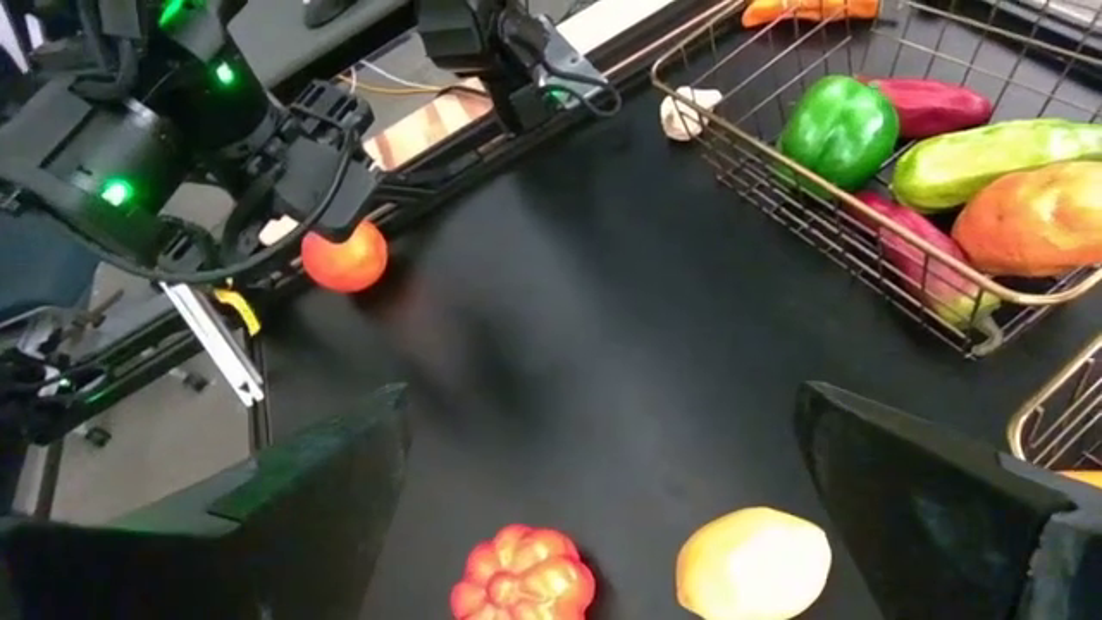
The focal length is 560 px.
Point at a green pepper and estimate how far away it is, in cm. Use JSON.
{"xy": [839, 135], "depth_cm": 38.5}
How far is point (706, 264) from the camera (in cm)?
44.5
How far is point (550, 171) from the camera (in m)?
0.564
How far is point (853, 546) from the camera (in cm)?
9.0
